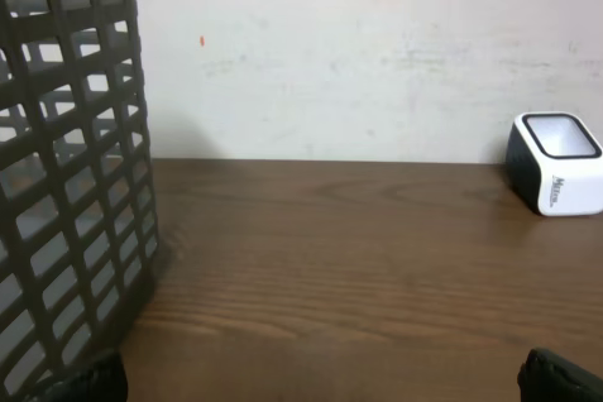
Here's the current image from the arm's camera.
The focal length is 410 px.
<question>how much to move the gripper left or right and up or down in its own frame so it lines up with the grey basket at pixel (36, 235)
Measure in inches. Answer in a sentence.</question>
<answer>Shift 5.5 inches left and 0.8 inches down.</answer>
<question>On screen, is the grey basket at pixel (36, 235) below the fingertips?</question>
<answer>No.</answer>
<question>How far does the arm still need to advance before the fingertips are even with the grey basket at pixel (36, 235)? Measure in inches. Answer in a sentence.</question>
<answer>That'd be 4.3 inches.</answer>
